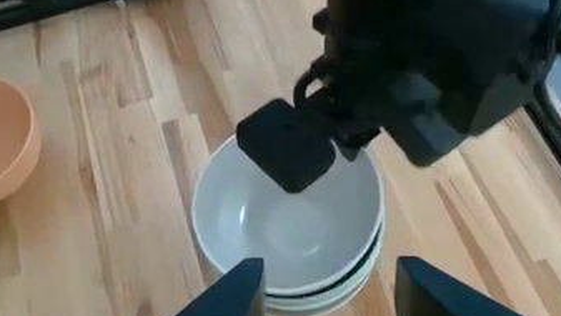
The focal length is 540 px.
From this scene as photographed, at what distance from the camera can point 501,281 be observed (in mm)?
536

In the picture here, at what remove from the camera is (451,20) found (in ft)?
0.859

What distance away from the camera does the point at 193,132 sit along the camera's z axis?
64.8cm

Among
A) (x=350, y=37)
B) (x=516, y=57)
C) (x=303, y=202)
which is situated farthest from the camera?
(x=303, y=202)

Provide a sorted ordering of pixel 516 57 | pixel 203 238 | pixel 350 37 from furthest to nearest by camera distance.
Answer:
pixel 203 238 > pixel 350 37 > pixel 516 57

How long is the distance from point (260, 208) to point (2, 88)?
0.349 meters

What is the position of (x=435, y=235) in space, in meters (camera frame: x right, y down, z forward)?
(0.163, 0.082, 0.565)

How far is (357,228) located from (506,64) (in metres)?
0.204

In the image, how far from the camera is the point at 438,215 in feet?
1.893

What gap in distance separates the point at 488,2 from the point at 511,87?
1.73 inches

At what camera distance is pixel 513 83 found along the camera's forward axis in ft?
0.874

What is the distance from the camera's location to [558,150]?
1.963ft

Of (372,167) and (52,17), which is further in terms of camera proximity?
(52,17)

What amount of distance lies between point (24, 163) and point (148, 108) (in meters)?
0.161

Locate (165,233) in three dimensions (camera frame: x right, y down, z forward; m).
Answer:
(-0.124, 0.082, 0.584)

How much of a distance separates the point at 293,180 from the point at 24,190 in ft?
1.327

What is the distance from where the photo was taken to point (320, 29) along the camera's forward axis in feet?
1.146

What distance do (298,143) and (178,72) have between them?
0.381 metres

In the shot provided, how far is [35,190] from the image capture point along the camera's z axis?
2.033 feet

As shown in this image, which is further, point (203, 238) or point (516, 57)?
point (203, 238)

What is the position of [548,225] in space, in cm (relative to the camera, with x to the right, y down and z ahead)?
(28.3, 7.1, 56.4)

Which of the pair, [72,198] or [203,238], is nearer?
[203,238]

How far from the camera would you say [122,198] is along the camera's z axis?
1.993ft
